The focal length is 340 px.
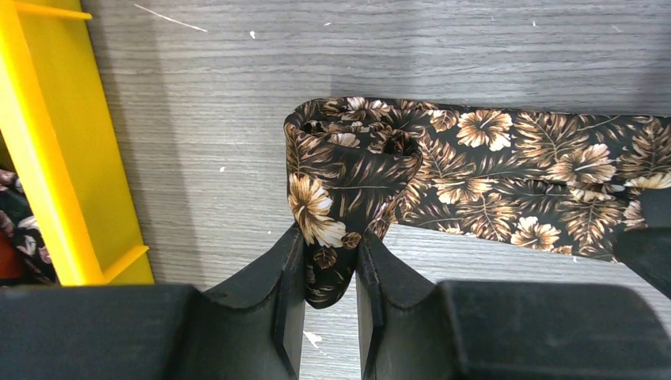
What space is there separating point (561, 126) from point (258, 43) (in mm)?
148

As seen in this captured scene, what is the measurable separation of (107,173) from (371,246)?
14.9cm

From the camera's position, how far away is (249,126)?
18.0cm

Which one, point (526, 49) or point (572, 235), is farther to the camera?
point (572, 235)

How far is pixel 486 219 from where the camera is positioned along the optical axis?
7.07 inches

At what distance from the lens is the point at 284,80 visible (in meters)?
0.170

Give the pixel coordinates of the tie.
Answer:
(506, 170)

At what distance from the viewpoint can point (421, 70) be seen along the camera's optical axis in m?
0.162

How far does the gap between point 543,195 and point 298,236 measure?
0.128 m

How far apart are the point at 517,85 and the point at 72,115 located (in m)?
0.206

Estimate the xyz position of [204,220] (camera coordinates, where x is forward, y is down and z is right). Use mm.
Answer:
(205, 17, -78)

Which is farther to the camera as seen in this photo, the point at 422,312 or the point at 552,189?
the point at 552,189

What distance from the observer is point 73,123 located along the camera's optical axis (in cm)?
15.3

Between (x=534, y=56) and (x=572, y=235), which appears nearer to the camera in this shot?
(x=534, y=56)

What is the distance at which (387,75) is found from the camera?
0.165 m

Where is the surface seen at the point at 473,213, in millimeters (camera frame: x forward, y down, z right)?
(179, 11, 73)

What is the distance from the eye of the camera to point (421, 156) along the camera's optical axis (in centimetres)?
12.2

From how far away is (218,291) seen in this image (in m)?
0.076
